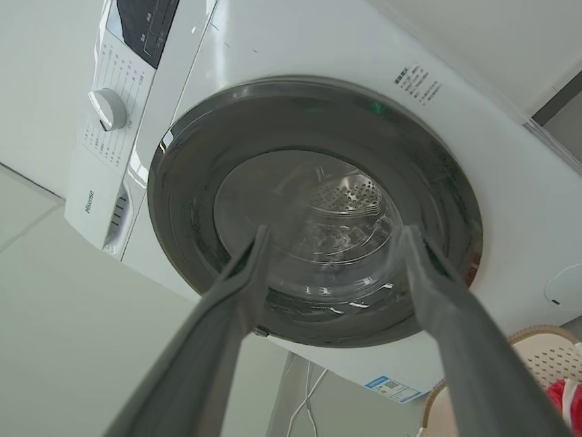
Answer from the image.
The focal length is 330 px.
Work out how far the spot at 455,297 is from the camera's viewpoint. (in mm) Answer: 78 millimeters
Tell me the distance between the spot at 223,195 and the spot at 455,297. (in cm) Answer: 48.4 centimeters
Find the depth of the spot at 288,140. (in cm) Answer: 41.9 centimeters
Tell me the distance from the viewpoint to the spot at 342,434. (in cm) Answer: 100.2 centimeters
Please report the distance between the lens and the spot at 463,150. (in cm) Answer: 38.7 centimeters
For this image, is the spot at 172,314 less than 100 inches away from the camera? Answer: yep
